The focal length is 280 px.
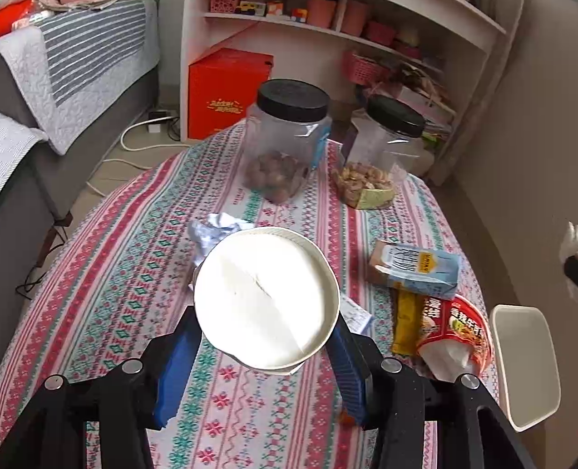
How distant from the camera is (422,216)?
0.46m

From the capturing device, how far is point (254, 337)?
0.09m

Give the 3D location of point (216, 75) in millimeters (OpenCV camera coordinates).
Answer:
(-217, -508, 762)

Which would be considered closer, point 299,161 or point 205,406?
point 205,406

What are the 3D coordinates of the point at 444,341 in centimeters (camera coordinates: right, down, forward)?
(16.7, 11.0, 24.8)

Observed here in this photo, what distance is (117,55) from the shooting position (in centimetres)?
58.2

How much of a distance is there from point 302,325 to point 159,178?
0.40 meters

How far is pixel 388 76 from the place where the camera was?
0.86 m

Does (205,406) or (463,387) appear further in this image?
(205,406)

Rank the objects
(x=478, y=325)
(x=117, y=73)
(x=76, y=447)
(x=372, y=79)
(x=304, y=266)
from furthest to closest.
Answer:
(x=372, y=79)
(x=117, y=73)
(x=478, y=325)
(x=304, y=266)
(x=76, y=447)

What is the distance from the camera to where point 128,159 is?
0.79 m

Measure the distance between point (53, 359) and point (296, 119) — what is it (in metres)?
0.38

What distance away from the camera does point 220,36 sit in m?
0.89

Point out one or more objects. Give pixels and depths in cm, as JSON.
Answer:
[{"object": "red noodle cup", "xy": [456, 338], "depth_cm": 24.1}, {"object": "yellow packet", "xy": [406, 324], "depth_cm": 30.4}, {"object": "milk carton", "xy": [417, 268], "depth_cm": 31.9}, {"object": "crumpled wrapper", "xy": [213, 232], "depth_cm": 24.2}, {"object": "white paper cup", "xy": [265, 293], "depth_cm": 9.8}, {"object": "patterned tablecloth", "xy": [222, 433], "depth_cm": 19.8}]

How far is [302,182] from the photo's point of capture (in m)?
0.40

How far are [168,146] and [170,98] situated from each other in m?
0.37

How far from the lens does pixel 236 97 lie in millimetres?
827

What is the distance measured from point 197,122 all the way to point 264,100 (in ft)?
2.24
